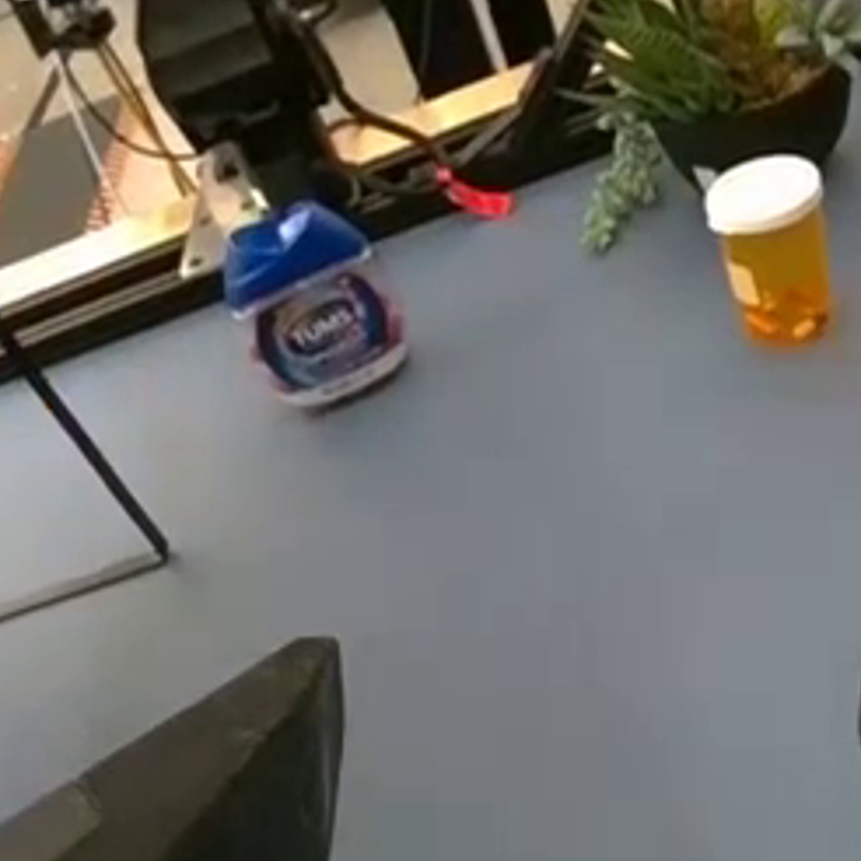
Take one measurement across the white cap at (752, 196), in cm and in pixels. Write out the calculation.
Actual span ~ 4.5 cm
Edge pixels: (705, 209), (820, 180)
Span in the image = sqrt((820 - 705)**2 + (209 - 180)**2) = 119 px
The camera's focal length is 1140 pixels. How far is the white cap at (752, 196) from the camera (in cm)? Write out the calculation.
Distance from the camera = focal length * actual span / span in the image = 1140 * 4.5 / 119 = 43.1 cm
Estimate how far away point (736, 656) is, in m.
0.365
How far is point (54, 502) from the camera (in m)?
0.571
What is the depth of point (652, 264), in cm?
54.9
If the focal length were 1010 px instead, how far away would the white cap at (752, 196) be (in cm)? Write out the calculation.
Distance from the camera = focal length * actual span / span in the image = 1010 * 4.5 / 119 = 38.2 cm
